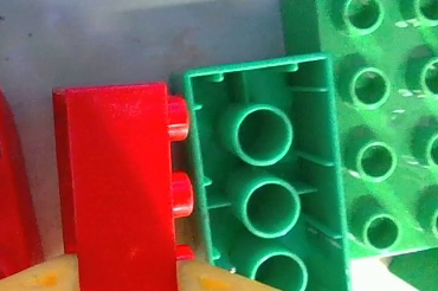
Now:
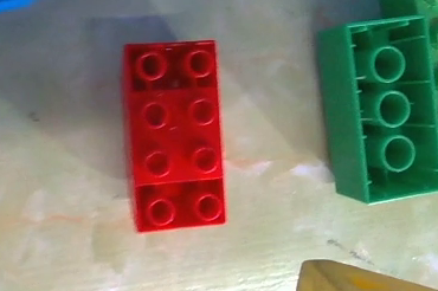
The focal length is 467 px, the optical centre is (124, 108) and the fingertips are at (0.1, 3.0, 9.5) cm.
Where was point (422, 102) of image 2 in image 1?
[322, 196]
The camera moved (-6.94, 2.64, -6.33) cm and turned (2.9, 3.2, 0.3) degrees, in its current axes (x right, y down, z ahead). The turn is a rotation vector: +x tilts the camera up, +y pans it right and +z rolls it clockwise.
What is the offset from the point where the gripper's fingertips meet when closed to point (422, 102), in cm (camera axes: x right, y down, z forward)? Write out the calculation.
Same point in image 1: (322, 196)
Lens distortion: small
With the camera's turn undone = (322, 196) rotated by (-2.9, -3.2, -0.3) degrees = (294, 218)
Disparity in x = 294 − 422 = -128 px
Pixels from centre = 294 − 124 = 170 px
Depth = (focal length × move right − pixels from centre × move ahead) ÷ disparity = (467 × (-6.94) − 170 × (-6.33)) ÷ (-128) = (-3240.98 − (-1076.1)) ÷ (-128) = -2164.88 ÷ (-128) = 16.9 cm
Right of the camera = (x − centre x) × depth ÷ focal length = (422 − 124) × 16.9 ÷ 467 = 10.8 cm
Down from the camera = (y − centre y) × depth ÷ focal length = (102 − 108) × 16.9 ÷ 467 = -0.2 cm
Offset = (right, down, depth) − fingertips = (10.8, -0.2, 16.9) − (0.1, 3.0, 9.5) = (10.7, -3.2, 7.4) cm
Between the fingers? no
